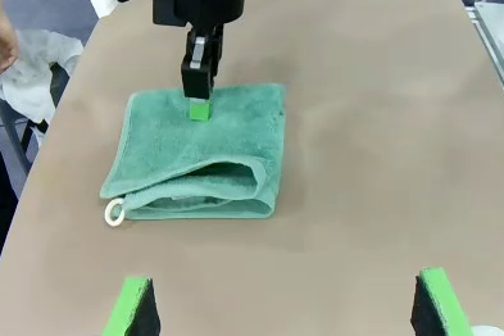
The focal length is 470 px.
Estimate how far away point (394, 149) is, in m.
0.514
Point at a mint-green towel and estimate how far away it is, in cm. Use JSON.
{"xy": [178, 168], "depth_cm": 48.9}
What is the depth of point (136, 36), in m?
0.667
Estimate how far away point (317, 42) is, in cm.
63.6
